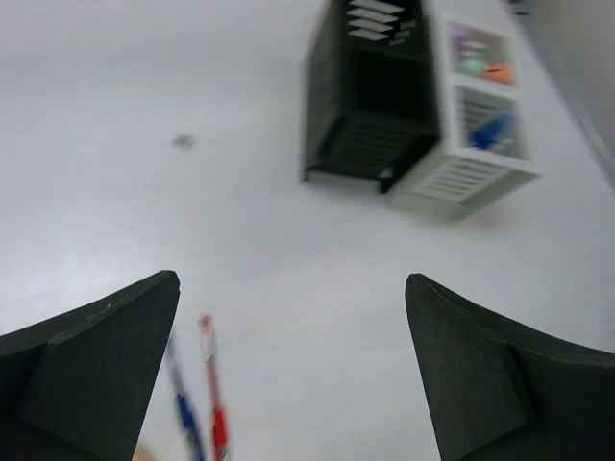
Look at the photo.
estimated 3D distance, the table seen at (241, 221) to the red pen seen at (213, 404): 18.6 centimeters
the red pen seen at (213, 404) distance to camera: 34.4 centimeters
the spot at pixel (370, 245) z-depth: 44.3 centimeters
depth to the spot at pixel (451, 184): 41.6 centimeters
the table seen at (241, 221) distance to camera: 41.3 centimeters
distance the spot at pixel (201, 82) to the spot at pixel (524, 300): 48.8 centimeters
